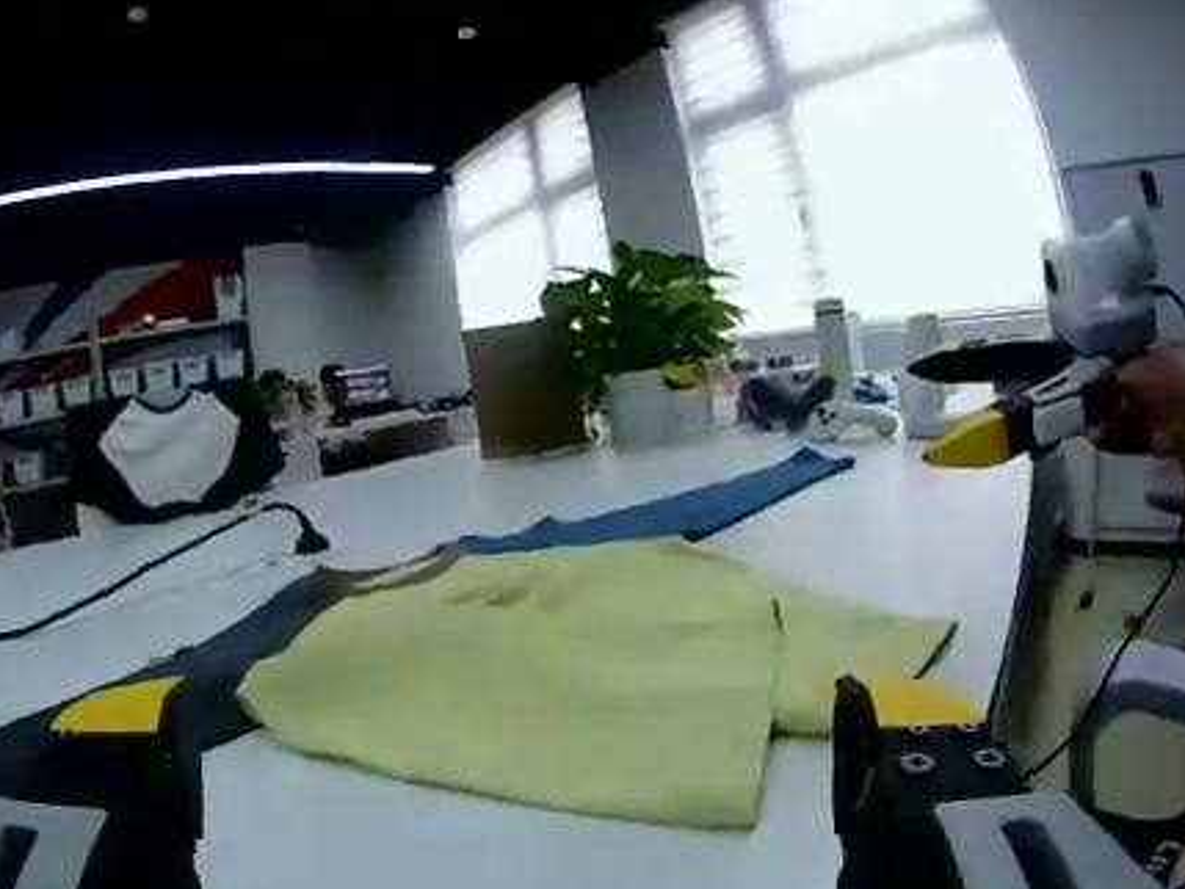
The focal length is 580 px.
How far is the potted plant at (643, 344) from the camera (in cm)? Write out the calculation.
True span ≈ 30.6 cm
Opposite edges: (580, 374), (730, 304)
Span in pixels = √((730 − 580)² + (374 − 304)²) = 166 px
Depth = focal length × true span / span in pixels = 580 × 30.6 / 166 = 106.9 cm
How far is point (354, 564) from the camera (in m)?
0.527
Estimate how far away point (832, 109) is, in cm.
197.1
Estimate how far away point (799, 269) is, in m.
2.315
